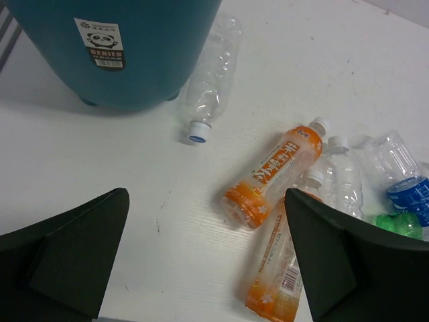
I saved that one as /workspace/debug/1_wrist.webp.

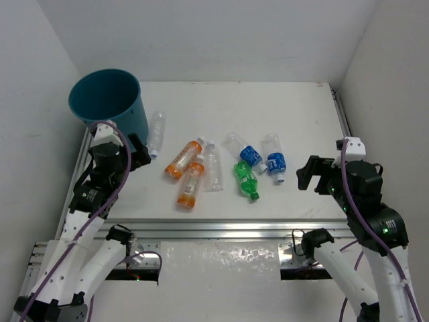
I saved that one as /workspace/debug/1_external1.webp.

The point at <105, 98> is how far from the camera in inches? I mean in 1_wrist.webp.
13.0 inches.
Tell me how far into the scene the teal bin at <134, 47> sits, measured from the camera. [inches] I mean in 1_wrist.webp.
8.9 inches.
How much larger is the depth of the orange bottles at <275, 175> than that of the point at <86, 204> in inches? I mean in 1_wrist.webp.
9.6 inches.
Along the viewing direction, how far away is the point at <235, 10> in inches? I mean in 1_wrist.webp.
19.4 inches.
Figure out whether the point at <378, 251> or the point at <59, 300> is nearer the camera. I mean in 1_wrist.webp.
The point at <378, 251>.
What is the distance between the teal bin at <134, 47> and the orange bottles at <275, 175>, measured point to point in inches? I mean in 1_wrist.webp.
9.2 inches.
